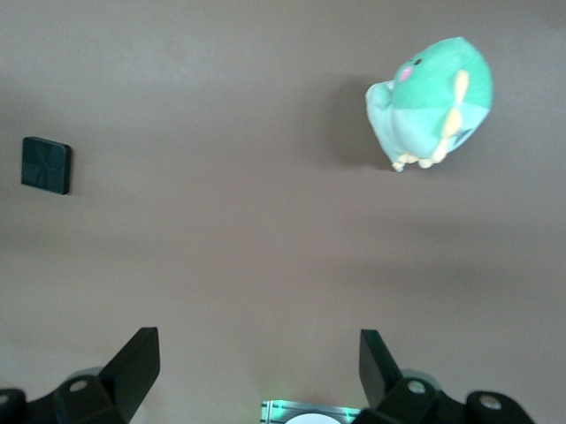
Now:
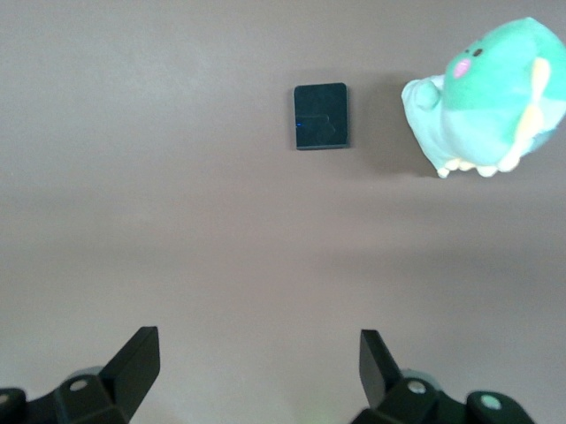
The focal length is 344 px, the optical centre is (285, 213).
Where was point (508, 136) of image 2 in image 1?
[436, 132]
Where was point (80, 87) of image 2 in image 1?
[80, 66]
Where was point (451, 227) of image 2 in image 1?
[403, 216]
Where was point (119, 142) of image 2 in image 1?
[112, 118]
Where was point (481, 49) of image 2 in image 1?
[420, 60]
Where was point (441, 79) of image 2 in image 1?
[393, 83]
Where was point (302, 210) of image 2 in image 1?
[273, 192]
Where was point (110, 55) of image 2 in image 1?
[109, 39]
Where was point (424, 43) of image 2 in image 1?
[387, 52]
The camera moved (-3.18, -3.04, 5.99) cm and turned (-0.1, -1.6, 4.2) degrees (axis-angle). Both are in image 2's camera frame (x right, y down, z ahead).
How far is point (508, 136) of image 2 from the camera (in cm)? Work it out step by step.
Match in image 1: (436, 132)
Lens distortion: small
Without the rotation = (436, 132) rotated by (0.1, 1.6, -4.2) degrees = (441, 119)
Disparity in x = 441 − 508 = -67 px
Pixels from centre = 441 − 285 = 156 px
Depth = (focal length × move right − pixels from centre × move ahead) / disparity = (344 × (-3.18) − 156 × 5.99) / (-67) = (-1093.92 − 934.44) / (-67) = -2028.36 / (-67) = 30.3 cm
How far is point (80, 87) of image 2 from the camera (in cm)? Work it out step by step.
Match in image 1: (80, 66)
Lens distortion: small
Without the rotation = (80, 66) rotated by (0.1, 1.6, -4.2) degrees = (83, 83)
Disparity in y = 83 − 87 = -4 px, too small to triangulate
Estimated depth ≈ 48.6 cm
